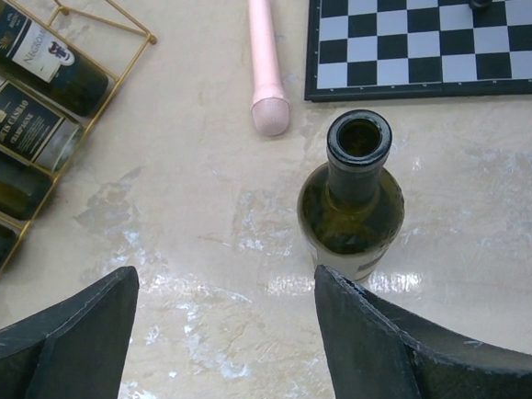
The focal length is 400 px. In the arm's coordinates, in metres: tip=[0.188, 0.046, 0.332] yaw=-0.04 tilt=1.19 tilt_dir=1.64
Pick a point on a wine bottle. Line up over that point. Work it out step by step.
Wine bottle: at (350, 215)
Going straight down, the gripper lands at: (301, 351)
Gap right in the image ≈ 0.054 m
Gap up in the image ≈ 0.067 m
Image right, in the arm's axes = (cos(yaw), sin(yaw)) = (cos(-0.04), sin(-0.04)) = (0.999, -0.040)
Image up, in the arm's axes = (-sin(yaw), cos(yaw)) = (0.040, 0.999)
Move = gap right * image right + gap up * image up = 0.054 * (0.999, -0.040) + 0.067 * (0.040, 0.999) = (0.057, 0.065) m
New position = tip + move = (0.188, 0.046) + (0.057, 0.065) = (0.245, 0.111) m
Distance to move = sqrt(0.057^2 + 0.065^2) = 0.086 m
Already lined up (within 0.02 m)? 0.086 >= 0.02, so no
